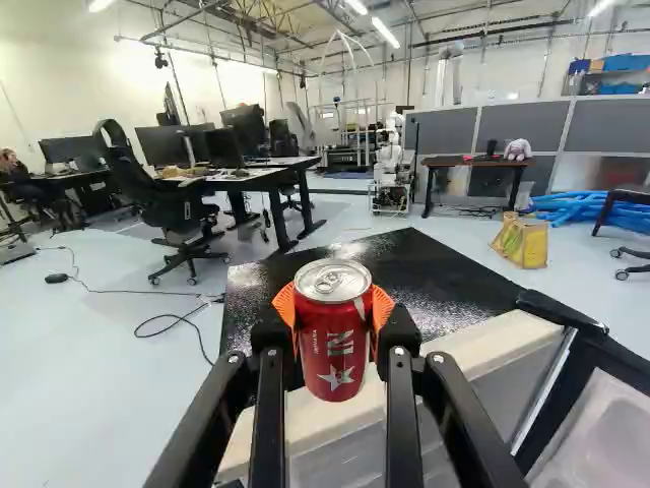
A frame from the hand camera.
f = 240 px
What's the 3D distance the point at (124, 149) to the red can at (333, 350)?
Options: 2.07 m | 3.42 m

2.07 m

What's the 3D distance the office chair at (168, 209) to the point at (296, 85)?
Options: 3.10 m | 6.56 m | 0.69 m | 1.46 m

6.56 m

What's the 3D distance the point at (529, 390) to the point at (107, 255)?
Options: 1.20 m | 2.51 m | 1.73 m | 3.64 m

3.64 m

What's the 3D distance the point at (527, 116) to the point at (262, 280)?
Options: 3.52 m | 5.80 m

3.52 m

